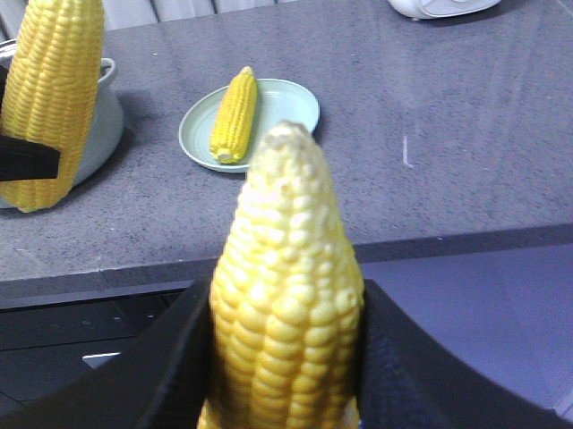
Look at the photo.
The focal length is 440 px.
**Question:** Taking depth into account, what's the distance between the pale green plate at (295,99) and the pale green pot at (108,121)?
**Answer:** Approximately 267 mm

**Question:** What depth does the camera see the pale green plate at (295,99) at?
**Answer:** Approximately 656 mm

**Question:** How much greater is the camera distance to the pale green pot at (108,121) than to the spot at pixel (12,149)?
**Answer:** Approximately 366 mm

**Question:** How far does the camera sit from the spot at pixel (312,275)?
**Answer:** Approximately 90 mm

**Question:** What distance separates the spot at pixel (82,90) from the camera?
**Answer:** Approximately 255 mm

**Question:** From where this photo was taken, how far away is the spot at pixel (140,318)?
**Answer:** Approximately 538 mm

